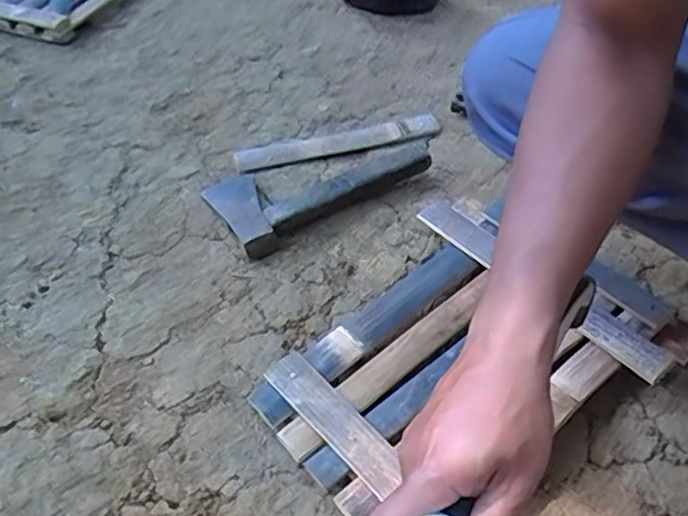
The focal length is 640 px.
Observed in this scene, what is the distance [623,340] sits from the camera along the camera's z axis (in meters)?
0.578

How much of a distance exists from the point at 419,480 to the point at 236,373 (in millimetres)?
303

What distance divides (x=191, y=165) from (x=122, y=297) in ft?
0.718

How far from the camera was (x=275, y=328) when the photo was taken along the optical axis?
65.0cm

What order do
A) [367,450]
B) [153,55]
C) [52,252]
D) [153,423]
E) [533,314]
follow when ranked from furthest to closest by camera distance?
[153,55] > [52,252] > [153,423] > [367,450] > [533,314]

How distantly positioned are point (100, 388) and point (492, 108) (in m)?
0.444

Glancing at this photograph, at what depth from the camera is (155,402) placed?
0.597 m

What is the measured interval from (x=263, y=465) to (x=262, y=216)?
11.23 inches

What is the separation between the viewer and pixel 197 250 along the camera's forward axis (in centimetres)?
72.9

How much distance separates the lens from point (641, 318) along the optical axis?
23.62 inches

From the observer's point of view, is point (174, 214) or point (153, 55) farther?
point (153, 55)

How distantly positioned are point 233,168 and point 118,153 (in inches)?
6.28

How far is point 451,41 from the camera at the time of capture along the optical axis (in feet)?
3.430

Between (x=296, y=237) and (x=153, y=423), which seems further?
(x=296, y=237)

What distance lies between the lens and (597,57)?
1.304 feet

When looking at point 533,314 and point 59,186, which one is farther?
point 59,186

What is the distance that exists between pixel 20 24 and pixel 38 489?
2.607 feet

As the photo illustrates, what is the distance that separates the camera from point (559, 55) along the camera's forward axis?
418 mm

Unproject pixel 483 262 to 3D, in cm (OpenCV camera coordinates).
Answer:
(14.5, 0.5, 66.5)

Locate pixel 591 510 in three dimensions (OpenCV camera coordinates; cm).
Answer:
(20.3, 20.7, 52.5)

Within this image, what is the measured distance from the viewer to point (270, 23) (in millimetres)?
1068

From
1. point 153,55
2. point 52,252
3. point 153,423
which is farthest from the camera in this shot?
point 153,55

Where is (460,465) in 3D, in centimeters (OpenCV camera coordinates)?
(6.3, 11.1, 34.3)
